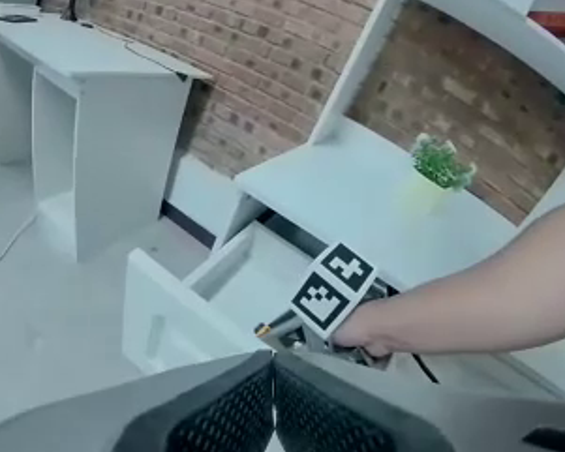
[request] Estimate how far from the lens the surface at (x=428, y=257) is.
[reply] 0.493 metres
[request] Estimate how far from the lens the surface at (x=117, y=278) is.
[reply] 1.008 metres
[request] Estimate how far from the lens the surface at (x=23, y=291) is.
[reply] 0.774 metres
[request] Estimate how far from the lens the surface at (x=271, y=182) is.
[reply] 0.457 metres
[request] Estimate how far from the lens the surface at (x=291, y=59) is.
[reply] 0.920 metres
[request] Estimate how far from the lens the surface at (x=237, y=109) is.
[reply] 1.076 metres
